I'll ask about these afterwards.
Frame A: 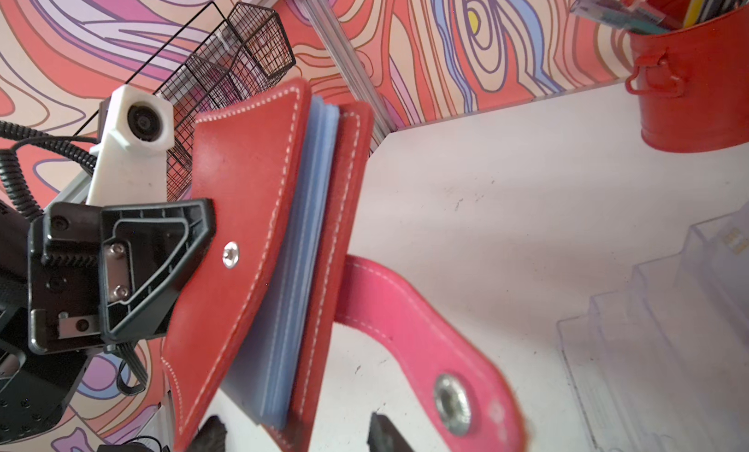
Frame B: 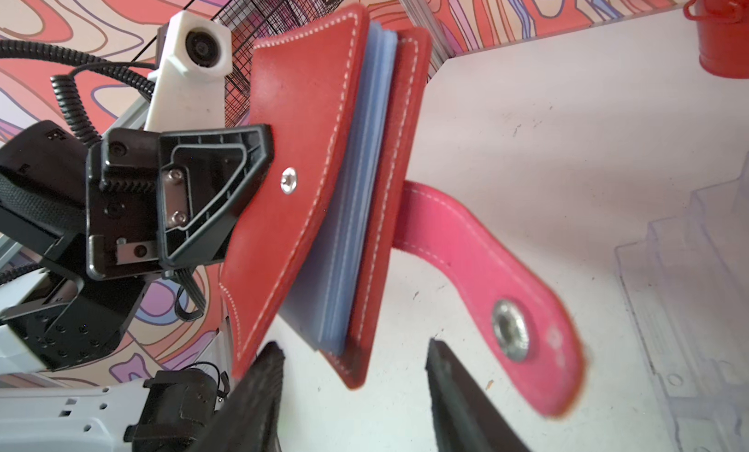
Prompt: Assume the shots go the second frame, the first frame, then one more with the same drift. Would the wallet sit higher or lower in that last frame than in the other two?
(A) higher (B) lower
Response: B

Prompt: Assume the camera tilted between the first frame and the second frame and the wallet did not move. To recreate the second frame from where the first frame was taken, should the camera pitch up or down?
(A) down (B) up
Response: A

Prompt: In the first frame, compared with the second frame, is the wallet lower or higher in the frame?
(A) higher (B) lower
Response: B

